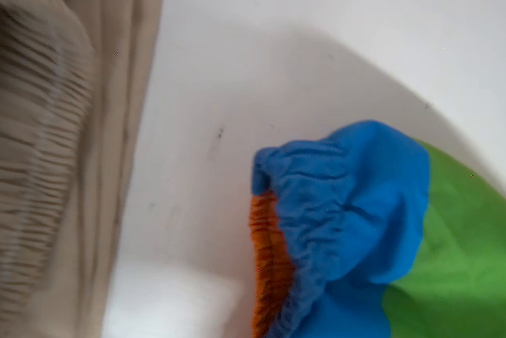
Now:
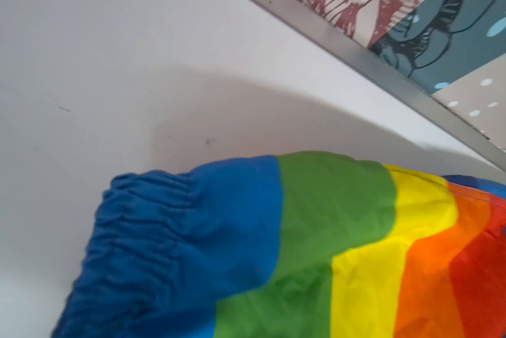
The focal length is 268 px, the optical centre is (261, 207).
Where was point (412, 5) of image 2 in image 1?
out of view
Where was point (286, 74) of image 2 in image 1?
[503, 45]
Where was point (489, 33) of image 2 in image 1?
out of view
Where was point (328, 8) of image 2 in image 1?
out of view
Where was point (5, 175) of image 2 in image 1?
[289, 103]
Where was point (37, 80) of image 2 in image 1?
[320, 22]
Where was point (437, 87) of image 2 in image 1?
out of view
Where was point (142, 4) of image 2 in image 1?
out of view
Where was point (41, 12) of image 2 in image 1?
out of view
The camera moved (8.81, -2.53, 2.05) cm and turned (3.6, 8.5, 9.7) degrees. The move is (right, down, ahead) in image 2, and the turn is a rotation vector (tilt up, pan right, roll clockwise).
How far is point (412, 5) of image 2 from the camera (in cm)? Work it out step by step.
Same point in image 1: out of view, so can't triangulate
Depth ≈ 18.8 cm
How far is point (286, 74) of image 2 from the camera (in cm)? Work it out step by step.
Same point in image 1: (503, 45)
Lens distortion: small, but non-square pixels can throw off triangulation
Depth ≈ 16.5 cm
